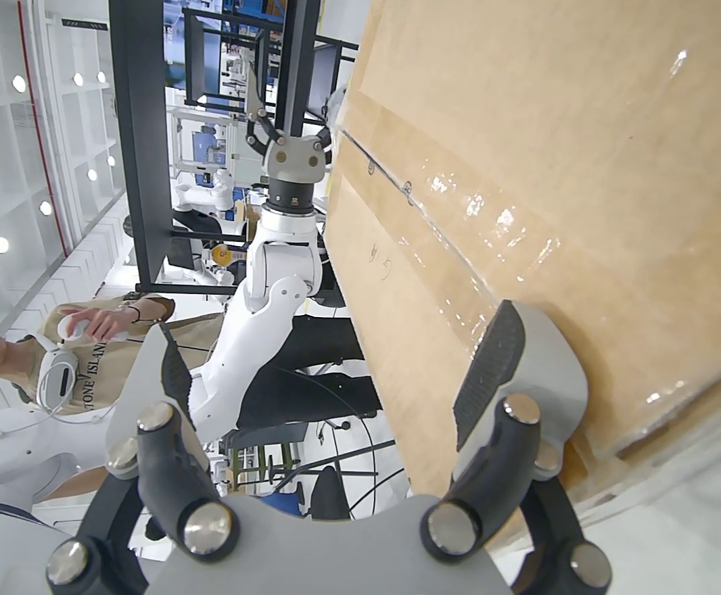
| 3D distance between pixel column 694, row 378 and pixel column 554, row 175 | 2.5 inches |
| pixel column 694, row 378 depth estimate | 2.7 inches |
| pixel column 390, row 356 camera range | 8.7 inches |
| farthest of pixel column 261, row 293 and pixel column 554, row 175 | pixel column 261, row 293 |
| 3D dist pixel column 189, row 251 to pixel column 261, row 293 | 53.2 inches |
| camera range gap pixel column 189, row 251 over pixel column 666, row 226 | 58.3 inches |
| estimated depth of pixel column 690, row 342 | 2.7 inches |
